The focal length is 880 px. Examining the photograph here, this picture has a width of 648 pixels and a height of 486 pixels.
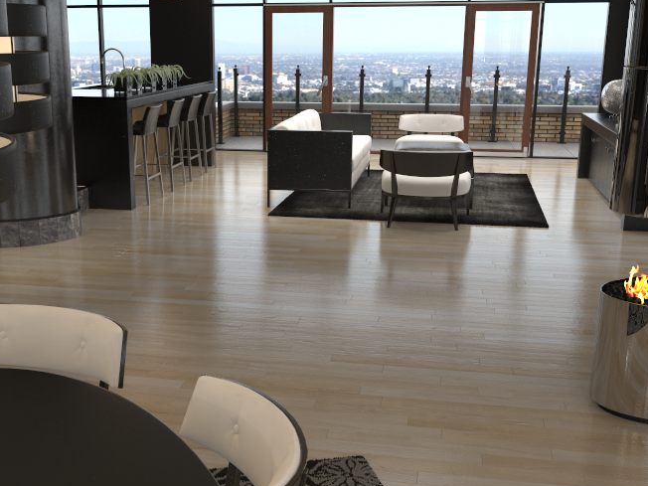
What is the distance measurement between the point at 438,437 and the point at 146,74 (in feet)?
22.4

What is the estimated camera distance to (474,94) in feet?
39.5

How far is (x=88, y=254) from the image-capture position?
6.60 metres

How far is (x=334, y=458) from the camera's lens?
3.42 m

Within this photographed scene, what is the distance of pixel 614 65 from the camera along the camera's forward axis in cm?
1176

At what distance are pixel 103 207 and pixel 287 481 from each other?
23.2ft

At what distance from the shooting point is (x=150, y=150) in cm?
1055

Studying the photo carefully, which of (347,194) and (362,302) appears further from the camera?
(347,194)

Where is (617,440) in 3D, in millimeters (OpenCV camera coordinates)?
(1206, 817, 3690)

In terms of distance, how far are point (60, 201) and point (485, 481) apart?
15.5ft

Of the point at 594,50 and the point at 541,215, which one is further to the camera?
the point at 594,50

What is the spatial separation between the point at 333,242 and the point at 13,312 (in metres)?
4.62

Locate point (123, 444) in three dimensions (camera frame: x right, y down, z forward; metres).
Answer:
(-0.43, 0.43, 1.83)

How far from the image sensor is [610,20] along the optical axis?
11652 mm

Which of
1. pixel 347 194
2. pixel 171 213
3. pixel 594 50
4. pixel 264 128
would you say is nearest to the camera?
pixel 171 213

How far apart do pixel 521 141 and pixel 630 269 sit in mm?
8459

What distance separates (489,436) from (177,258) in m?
3.42

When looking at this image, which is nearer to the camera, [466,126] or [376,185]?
[376,185]

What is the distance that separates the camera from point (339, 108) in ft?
46.9

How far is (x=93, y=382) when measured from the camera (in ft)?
13.6

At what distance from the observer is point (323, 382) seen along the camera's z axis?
422 cm

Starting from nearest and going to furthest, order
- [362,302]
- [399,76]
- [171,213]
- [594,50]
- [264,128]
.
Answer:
1. [362,302]
2. [171,213]
3. [594,50]
4. [264,128]
5. [399,76]

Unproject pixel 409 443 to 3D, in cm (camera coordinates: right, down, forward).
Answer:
(35, 82, 360)
